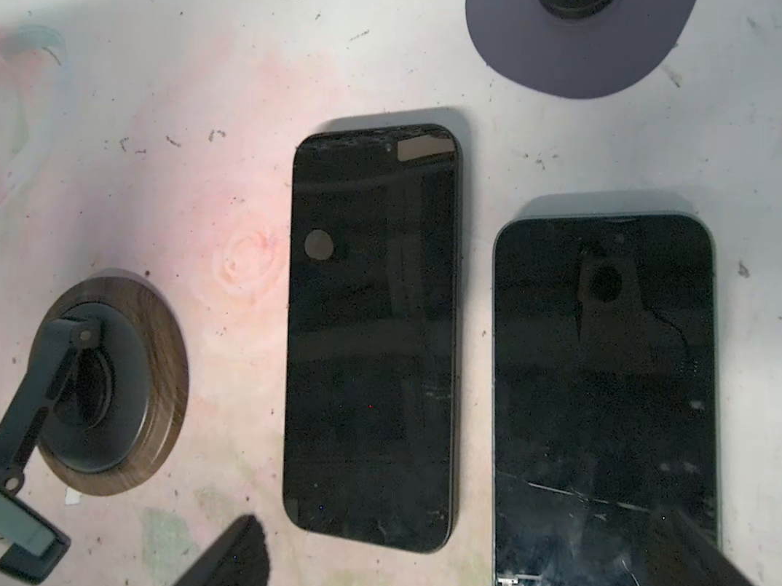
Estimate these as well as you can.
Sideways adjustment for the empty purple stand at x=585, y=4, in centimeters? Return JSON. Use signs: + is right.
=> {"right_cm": 5.0}
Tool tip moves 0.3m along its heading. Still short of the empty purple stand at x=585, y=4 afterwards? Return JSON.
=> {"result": false}
